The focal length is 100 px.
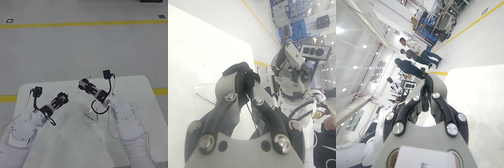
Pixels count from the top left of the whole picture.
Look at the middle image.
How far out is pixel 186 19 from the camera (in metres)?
0.311

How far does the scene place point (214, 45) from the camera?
16.53 inches

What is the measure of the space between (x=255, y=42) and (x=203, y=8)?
1.556 metres

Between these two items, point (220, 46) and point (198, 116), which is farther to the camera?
point (220, 46)

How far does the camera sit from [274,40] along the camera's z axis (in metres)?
4.580

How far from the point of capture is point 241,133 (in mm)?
529

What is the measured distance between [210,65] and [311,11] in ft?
25.084

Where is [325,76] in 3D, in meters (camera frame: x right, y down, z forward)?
(5.211, -0.620, 7.428)

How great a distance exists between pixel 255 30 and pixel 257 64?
1.008 meters

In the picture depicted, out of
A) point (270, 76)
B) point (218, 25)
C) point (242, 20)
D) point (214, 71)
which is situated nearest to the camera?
point (214, 71)

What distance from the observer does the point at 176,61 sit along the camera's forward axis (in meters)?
0.276

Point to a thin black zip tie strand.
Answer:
(251, 114)

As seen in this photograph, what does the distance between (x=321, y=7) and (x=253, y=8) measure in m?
5.278

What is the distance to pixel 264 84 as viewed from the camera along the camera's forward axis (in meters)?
2.838

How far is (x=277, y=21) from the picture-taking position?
4939mm

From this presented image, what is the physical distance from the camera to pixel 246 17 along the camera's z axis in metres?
2.234

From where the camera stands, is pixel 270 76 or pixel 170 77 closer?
pixel 170 77

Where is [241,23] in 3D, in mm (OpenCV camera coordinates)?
(-232, -1292, 1991)
